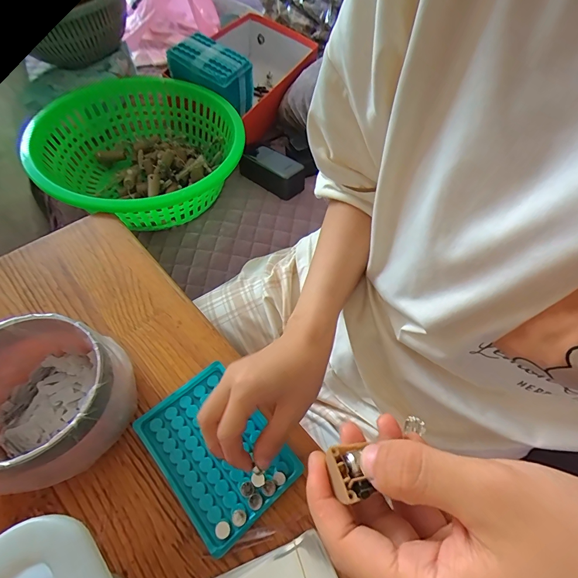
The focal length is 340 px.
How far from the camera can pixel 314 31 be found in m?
0.783

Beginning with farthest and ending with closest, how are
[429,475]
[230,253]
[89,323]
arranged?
[230,253]
[89,323]
[429,475]

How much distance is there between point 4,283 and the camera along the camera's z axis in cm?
38.7

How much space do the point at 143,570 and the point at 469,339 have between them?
304mm

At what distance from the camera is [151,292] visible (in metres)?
0.396

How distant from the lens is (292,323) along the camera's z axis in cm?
29.5

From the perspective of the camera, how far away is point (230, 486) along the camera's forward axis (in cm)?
28.7

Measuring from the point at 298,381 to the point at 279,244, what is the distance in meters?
0.342

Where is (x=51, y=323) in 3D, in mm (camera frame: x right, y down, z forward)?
(-201, 29, 286)

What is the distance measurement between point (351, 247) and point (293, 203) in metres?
0.314

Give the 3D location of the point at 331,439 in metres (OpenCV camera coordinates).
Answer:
(0.046, 0.161, 0.362)

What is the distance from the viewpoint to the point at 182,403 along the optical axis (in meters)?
0.320

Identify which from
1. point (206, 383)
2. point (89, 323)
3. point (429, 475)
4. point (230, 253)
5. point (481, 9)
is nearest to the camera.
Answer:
point (429, 475)

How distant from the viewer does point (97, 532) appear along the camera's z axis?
27.0 cm

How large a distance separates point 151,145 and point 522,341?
24.71 inches

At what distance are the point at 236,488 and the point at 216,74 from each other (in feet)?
2.038

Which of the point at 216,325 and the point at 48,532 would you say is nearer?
the point at 48,532

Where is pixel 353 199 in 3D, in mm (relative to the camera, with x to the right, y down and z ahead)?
(65, -90, 336)

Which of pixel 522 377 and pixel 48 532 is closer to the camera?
pixel 48 532

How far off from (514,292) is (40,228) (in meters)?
0.839

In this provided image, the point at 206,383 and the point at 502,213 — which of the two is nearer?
the point at 502,213

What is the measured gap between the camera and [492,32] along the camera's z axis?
16.0cm

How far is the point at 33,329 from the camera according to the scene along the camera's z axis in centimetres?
28.8
